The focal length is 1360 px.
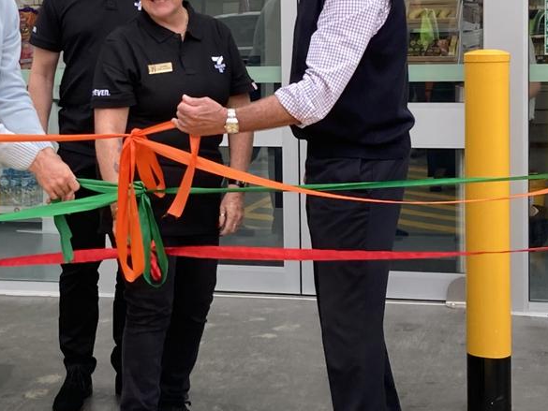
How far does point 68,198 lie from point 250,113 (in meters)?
0.73

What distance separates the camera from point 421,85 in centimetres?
707

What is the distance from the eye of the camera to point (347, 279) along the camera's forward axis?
425 cm

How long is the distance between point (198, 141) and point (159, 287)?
584 millimetres

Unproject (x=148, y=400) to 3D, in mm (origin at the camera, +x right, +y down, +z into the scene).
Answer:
(-420, 653, 4545)

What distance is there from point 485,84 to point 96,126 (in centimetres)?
140

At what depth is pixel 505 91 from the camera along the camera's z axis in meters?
4.96

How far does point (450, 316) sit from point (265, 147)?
1331 mm

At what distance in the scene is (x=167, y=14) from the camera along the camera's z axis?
4.48 m

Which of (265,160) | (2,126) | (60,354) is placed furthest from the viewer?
(265,160)

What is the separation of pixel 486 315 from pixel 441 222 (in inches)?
83.6

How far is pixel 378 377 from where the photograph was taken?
430 centimetres

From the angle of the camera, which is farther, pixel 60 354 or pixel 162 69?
pixel 60 354

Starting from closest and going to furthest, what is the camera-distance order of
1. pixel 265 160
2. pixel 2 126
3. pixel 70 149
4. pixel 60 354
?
pixel 2 126 → pixel 70 149 → pixel 60 354 → pixel 265 160

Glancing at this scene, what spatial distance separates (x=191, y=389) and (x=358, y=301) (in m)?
1.48

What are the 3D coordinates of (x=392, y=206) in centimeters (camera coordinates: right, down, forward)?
(36, 0, 427)

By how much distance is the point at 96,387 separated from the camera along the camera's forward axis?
558 cm

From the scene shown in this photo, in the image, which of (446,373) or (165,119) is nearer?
(165,119)

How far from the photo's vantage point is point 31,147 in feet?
14.5

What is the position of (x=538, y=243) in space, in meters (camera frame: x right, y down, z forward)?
(1.34, 0.20, 7.07)

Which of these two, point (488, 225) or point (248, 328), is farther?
point (248, 328)

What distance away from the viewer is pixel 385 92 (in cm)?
418

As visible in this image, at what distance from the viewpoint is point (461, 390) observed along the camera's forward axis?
18.2 ft
